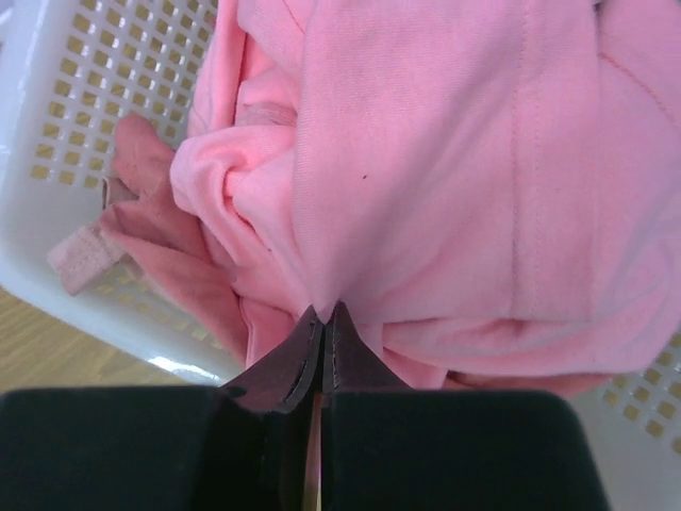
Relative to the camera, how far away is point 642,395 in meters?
0.205

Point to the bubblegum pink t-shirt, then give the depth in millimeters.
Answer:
(447, 160), 129 millimeters

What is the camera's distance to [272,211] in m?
0.139

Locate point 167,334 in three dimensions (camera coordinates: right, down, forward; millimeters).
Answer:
(-78, 34, 187)

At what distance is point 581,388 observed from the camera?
17.5 cm

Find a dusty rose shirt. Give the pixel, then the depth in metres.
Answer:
(161, 250), 0.168 metres

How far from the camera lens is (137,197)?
7.95 inches

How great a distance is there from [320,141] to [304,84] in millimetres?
17

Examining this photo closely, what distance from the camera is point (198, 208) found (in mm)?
159

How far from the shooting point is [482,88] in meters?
0.123

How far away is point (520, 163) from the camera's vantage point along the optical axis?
0.131 meters

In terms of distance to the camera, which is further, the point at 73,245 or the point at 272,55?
the point at 73,245

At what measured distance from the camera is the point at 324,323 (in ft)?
0.396

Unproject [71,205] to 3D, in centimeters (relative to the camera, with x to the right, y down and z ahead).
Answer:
(-13.3, -2.6, 20.4)

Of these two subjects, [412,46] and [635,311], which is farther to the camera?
[635,311]

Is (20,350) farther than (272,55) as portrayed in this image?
Yes

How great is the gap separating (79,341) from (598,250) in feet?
1.082

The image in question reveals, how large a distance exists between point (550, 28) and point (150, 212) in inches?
6.32

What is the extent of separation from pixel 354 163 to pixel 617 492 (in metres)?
0.188
